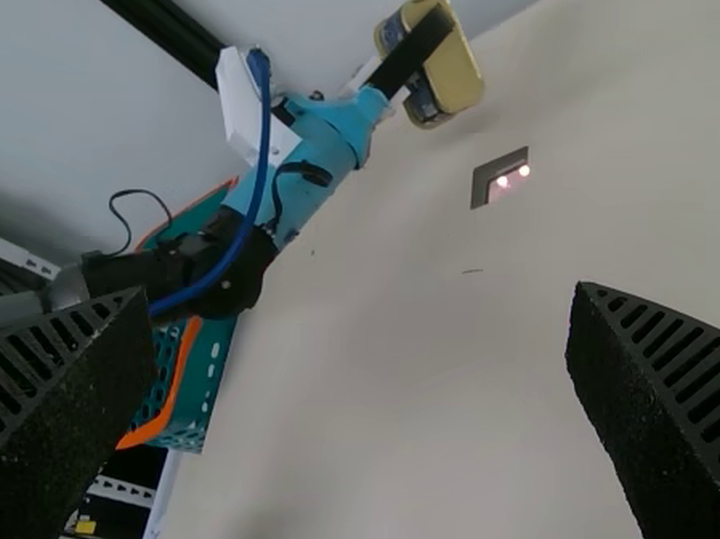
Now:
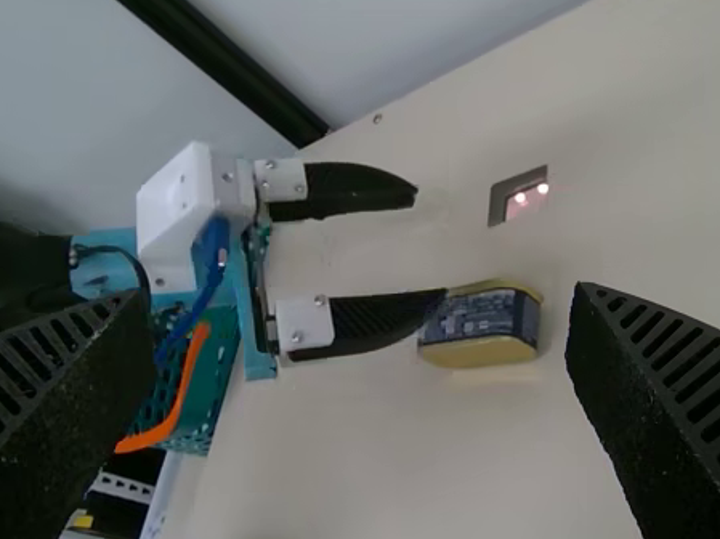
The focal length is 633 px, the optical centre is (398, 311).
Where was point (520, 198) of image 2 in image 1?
[502, 181]
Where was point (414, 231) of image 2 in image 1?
[398, 216]
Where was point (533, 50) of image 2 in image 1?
[512, 37]
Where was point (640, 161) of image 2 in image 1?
[617, 137]
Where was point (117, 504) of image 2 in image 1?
[120, 509]
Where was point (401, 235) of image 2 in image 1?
[388, 222]
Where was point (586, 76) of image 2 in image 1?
[563, 58]
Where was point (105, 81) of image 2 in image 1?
[95, 84]
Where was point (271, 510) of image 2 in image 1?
[265, 498]
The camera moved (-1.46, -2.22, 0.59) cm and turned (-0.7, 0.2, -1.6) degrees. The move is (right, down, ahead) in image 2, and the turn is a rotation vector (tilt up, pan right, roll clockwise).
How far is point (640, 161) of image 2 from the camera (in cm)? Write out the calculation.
In image 1: (617, 137)
Lens distortion: small
With the camera's turn undone = (617, 137) rotated by (0.7, -0.2, 1.6) degrees = (620, 135)
Parallax in y = 135 − 161 = -26 px
Pixels from centre = 135 − 311 = -176 px
Depth = (focal length × move down − pixels from centre × move ahead) / parallax = (633 × (-2.22) − (-176) × 0.59) / (-26) = (-1405.26 − (-103.84)) / (-26) = -1301.42 / (-26) = 50.1 cm
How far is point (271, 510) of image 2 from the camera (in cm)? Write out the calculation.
In image 1: (265, 498)
Lens distortion: small
With the camera's turn undone = (265, 498) rotated by (0.7, -0.2, 1.6) degrees = (258, 486)
Parallax in y = 486 − 510 = -24 px
Pixels from centre = 486 − 311 = 175 px
Depth = (focal length × move down − pixels from centre × move ahead) / parallax = (633 × (-2.22) − 175 × 0.59) / (-24) = (-1405.26 − 103.25) / (-24) = -1508.51 / (-24) = 62.9 cm
